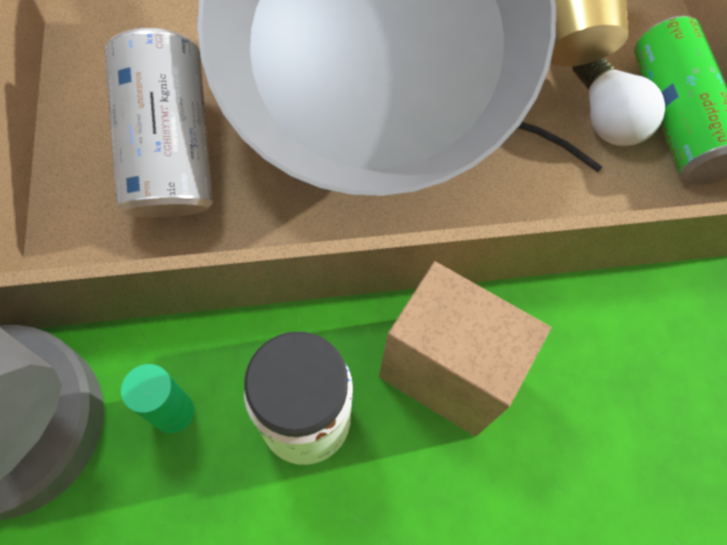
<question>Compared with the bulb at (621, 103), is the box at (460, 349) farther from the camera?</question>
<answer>no</answer>
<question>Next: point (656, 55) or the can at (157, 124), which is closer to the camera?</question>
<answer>Should be the can at (157, 124).</answer>
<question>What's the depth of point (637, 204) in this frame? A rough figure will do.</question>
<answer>Roughly 0.52 m from the viewpoint.</answer>
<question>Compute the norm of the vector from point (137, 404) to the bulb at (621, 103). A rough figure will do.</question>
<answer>Straight line: 0.41 m.</answer>
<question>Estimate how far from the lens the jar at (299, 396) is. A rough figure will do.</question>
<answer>Estimated at 0.34 m.</answer>
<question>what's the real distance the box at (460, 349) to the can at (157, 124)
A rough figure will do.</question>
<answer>I get 0.25 m.</answer>
